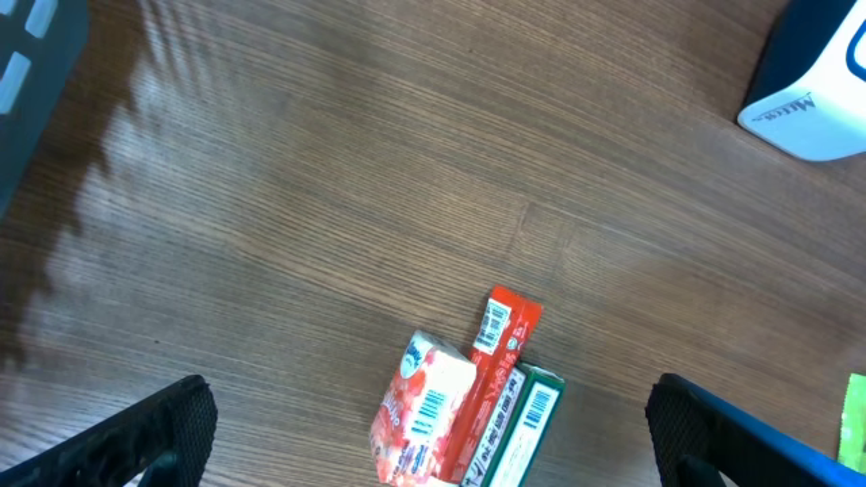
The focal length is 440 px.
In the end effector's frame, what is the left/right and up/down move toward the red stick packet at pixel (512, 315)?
0.050 meters right; 0.093 meters down
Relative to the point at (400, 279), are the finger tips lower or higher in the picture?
Lower
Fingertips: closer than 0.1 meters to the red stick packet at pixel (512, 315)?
No
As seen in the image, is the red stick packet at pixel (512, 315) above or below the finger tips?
Above
